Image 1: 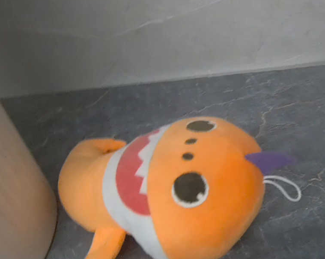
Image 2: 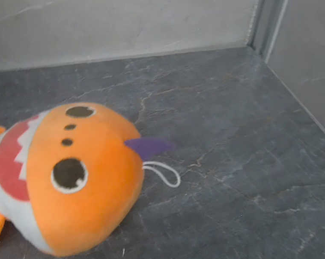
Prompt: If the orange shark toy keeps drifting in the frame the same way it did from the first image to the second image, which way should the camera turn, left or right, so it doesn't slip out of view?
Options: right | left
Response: left

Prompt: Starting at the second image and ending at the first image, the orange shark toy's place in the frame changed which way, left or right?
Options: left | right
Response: right

